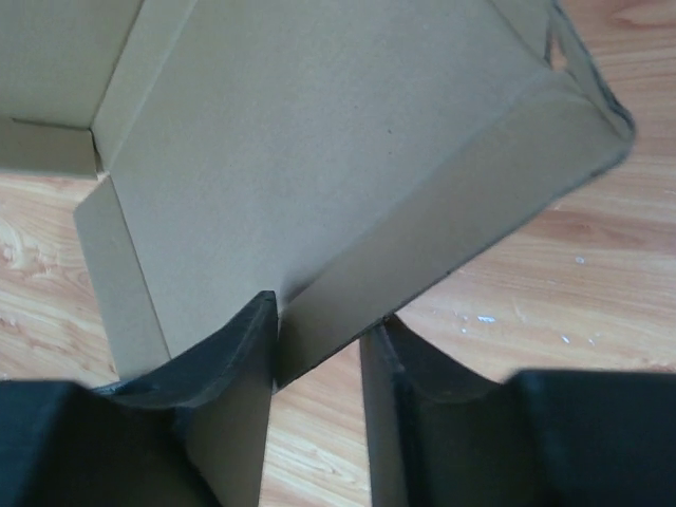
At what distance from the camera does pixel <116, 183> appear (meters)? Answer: 0.231
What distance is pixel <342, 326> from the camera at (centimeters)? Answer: 12.3
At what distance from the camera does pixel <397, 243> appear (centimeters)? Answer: 11.6
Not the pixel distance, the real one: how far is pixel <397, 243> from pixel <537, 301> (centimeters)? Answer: 14.3
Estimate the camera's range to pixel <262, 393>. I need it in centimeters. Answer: 12.3
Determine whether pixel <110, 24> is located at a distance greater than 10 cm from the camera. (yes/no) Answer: yes
